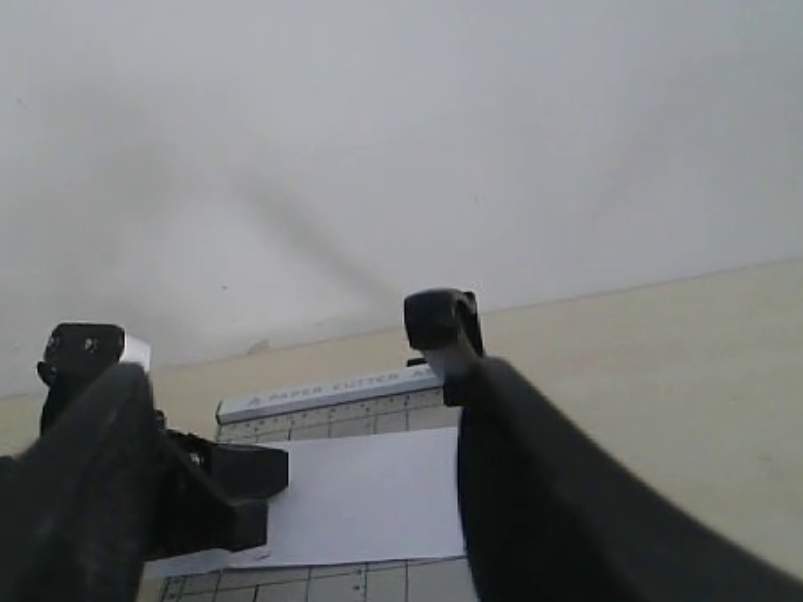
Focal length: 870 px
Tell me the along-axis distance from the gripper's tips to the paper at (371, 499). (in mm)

About 302 mm, forward only.

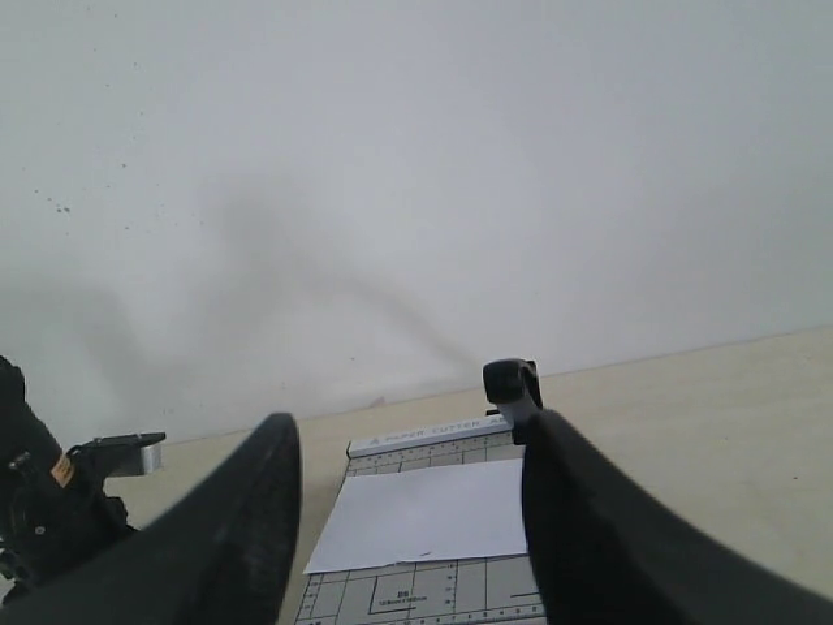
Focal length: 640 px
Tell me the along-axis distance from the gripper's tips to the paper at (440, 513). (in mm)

About 307 mm, forward only.

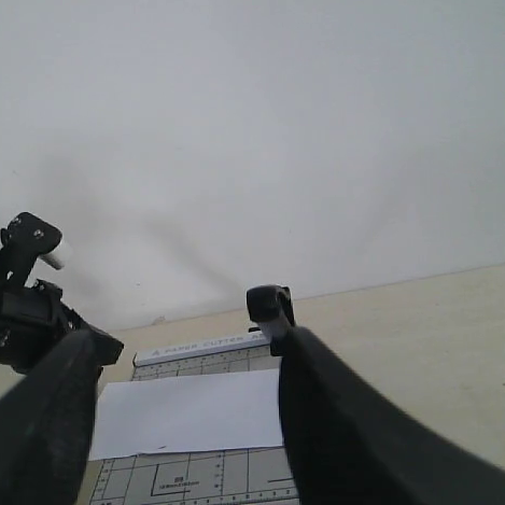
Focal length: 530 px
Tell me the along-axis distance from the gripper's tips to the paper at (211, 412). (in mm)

About 307 mm, forward only.

